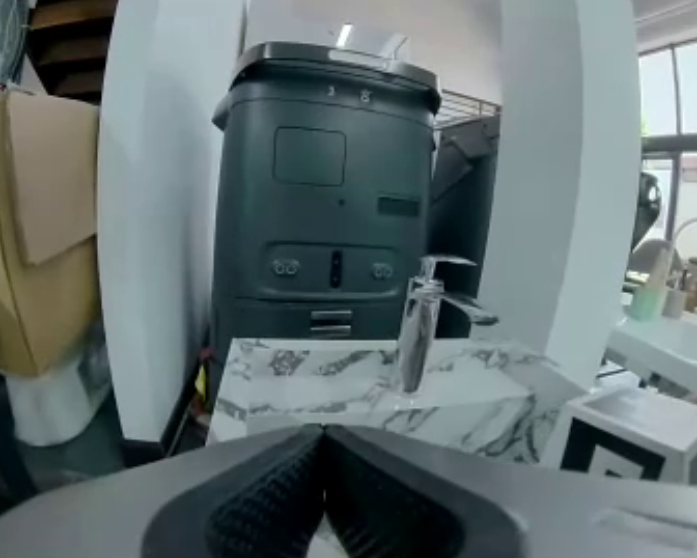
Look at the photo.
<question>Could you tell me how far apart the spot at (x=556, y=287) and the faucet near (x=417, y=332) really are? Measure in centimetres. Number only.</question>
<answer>33.0</answer>
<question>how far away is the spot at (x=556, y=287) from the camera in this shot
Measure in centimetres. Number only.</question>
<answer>51.2</answer>
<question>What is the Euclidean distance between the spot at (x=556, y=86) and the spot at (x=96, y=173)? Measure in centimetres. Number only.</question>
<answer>90.5</answer>
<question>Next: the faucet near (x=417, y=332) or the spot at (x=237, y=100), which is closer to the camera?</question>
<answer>faucet near (x=417, y=332)</answer>
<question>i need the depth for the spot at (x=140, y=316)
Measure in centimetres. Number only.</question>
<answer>57.0</answer>
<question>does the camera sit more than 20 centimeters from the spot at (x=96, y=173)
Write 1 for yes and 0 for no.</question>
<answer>1</answer>
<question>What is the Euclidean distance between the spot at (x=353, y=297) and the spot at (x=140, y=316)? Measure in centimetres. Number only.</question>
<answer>48.0</answer>
